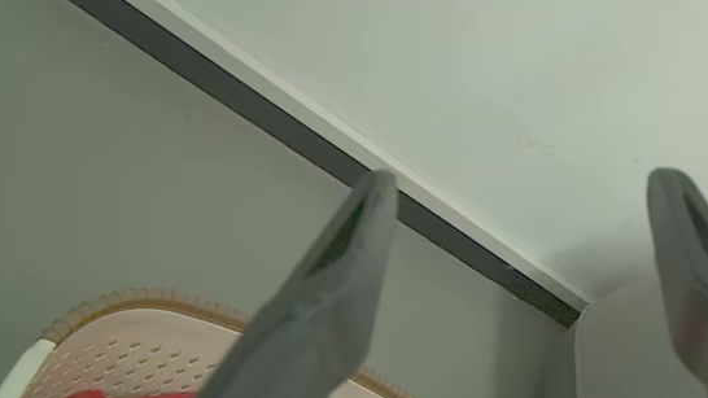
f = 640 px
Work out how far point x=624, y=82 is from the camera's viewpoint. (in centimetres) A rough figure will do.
60 centimetres
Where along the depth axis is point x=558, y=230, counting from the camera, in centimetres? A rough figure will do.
78 centimetres
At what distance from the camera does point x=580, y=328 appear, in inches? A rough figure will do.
28 inches
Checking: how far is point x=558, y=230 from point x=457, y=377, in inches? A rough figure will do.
8 inches
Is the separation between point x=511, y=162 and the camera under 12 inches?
No
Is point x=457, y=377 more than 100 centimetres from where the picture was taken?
No
